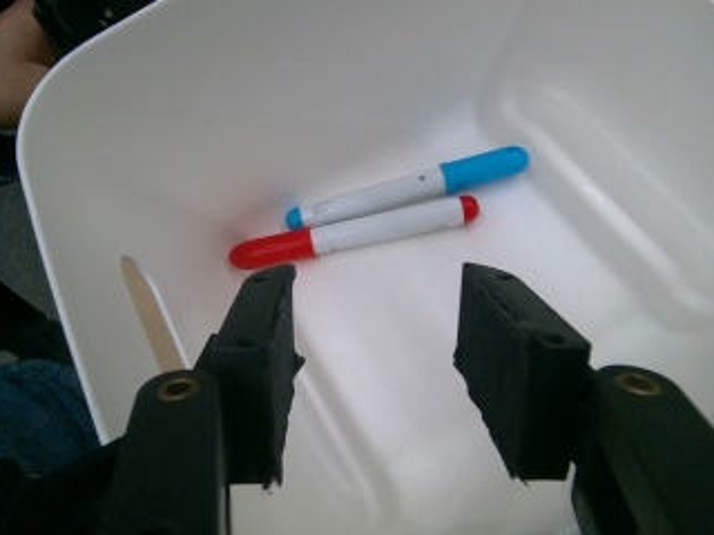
- How far does pixel (433, 264) lie from the point of view of this shot, in meters? Answer in JSON.
- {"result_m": 0.256}
- Is pixel (637, 159) farther from the camera than pixel (235, 101)? Answer in JSON.
- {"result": true}
- Of pixel (418, 92) and pixel (315, 47), which sits deeper in the scene? Answer in JSON.
- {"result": "pixel (418, 92)"}
- depth from camera for pixel (648, 114)
In meters, please. Answer in JSON.
- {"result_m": 0.244}
